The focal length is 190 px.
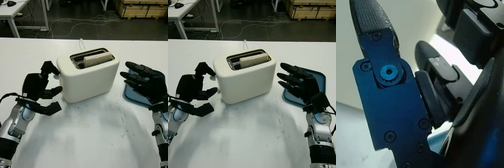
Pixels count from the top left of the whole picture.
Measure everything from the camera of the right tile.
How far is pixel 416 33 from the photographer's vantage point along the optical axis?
0.20 metres

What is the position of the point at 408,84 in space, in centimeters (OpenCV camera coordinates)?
(-0.4, 0.0, 7.4)

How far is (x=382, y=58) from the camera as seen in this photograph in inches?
3.02

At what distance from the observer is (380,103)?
2.89 inches

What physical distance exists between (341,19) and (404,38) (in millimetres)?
65

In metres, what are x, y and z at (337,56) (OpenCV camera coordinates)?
(-0.092, -0.031, 0.232)

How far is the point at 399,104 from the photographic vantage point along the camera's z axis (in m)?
0.07

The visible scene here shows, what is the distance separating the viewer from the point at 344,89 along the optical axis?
0.833 ft

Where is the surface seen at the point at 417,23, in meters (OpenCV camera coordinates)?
(-0.002, -0.061, 0.199)

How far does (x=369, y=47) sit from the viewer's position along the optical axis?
0.255 feet

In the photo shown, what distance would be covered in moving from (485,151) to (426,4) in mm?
168

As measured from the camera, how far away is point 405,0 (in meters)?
0.19

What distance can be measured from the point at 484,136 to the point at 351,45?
0.20 meters

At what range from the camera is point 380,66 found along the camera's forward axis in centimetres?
7.6

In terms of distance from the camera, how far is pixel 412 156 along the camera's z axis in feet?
0.23
